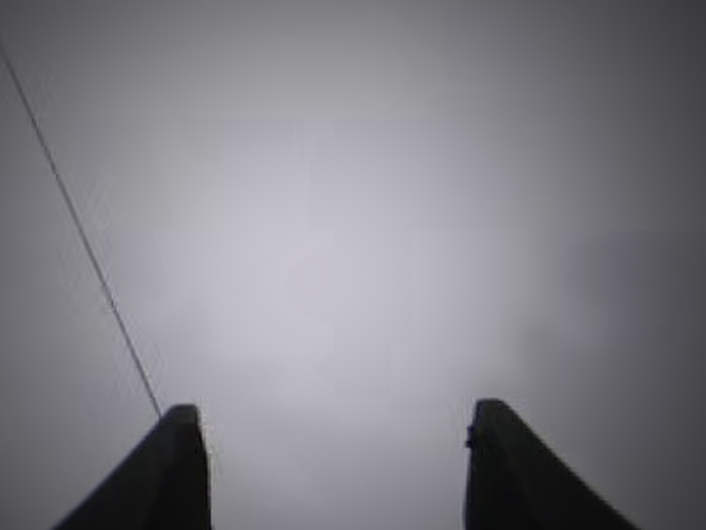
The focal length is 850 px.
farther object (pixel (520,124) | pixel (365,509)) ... Pixel (365,509)
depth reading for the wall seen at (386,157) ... 16 in
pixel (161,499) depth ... 4 in
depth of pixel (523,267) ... 17 in
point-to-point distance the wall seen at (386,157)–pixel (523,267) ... 4 in
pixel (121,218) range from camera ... 20 in
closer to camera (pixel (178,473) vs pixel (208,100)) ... Pixel (178,473)
